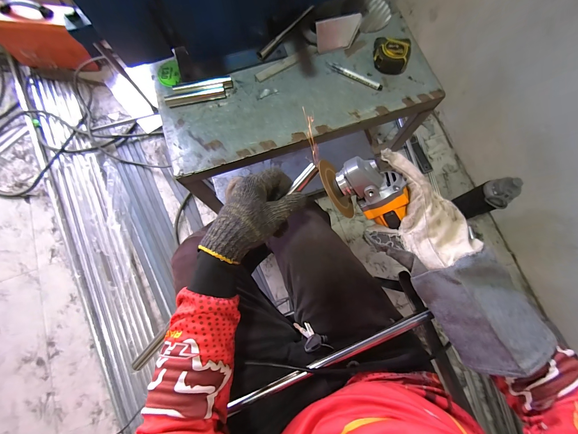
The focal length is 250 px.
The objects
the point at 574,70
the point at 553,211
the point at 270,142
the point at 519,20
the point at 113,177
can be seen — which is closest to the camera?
the point at 270,142

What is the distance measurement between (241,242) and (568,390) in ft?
1.312

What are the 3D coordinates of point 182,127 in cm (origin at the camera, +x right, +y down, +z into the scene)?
(-23.0, -19.3, 54.0)

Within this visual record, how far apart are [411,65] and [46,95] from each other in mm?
1464

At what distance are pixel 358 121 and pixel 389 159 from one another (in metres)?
0.212

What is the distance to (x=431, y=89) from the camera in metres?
0.558

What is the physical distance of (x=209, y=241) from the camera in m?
0.311

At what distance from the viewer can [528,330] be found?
0.294 meters

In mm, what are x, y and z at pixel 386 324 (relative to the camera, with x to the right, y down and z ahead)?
(154, 170, 400)

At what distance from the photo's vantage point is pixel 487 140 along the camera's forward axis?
0.950 metres

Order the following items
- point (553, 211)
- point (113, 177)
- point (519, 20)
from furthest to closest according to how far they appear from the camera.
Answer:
point (113, 177) > point (553, 211) > point (519, 20)

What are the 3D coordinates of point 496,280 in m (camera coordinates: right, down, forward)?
(0.267, 0.081, 0.323)

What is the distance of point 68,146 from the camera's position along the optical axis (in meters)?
1.071

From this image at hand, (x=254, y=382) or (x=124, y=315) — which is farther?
(x=124, y=315)

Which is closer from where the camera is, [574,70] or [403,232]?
[403,232]

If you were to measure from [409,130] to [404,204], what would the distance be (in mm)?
430

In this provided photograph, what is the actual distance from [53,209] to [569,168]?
1826mm

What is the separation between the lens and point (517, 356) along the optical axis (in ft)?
0.919

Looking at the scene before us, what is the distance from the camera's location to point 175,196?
3.493 feet

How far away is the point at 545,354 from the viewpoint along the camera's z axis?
0.285m

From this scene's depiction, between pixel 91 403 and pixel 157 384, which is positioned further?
pixel 91 403

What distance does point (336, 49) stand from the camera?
581 mm

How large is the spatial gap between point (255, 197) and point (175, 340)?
0.194 m
